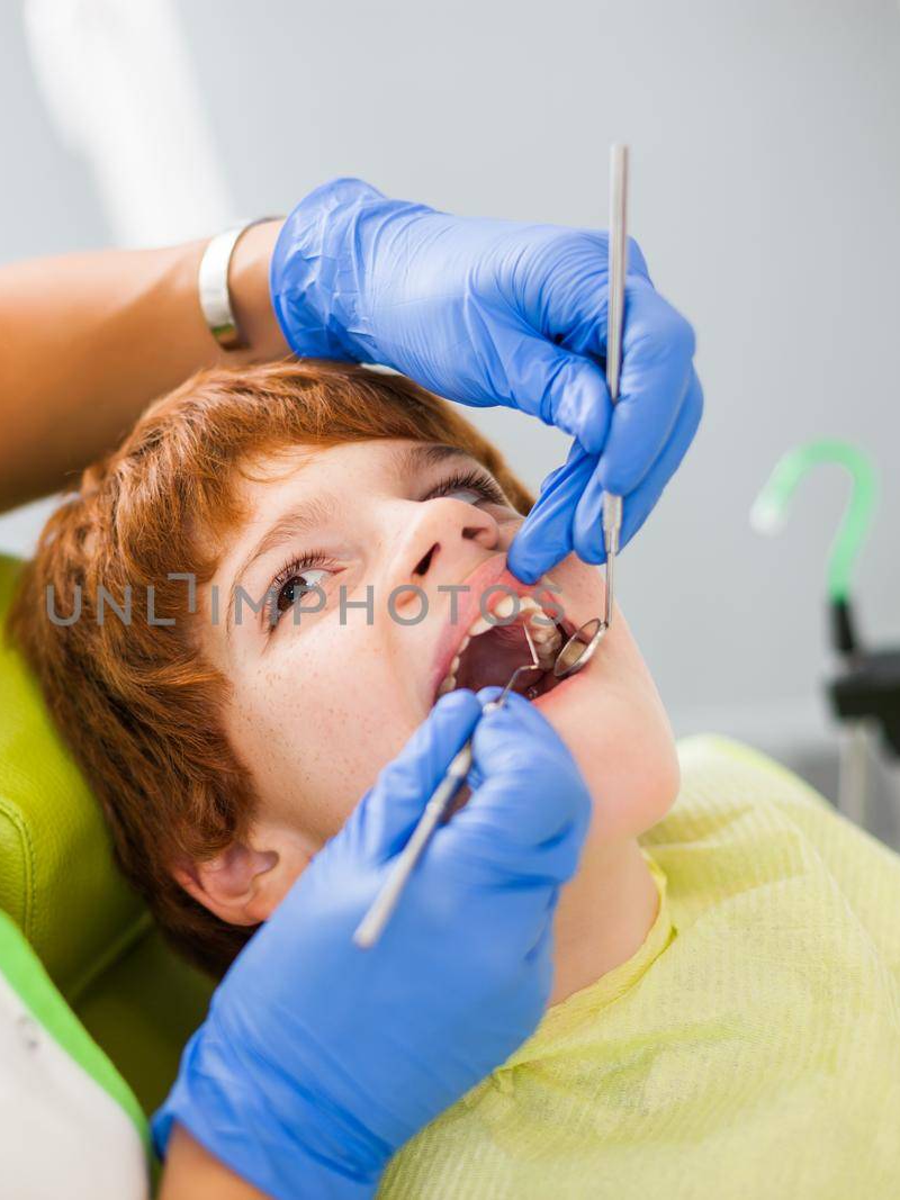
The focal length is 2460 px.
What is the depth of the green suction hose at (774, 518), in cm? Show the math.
Edges: (859, 450), (839, 661)
True size ≈ 7.7 cm
Apparent size = √((859 - 839)² + (661 - 450)²) = 212 px
Depth = focal length × true size / apparent size = 2460 × 7.7 / 212 = 89.3 cm
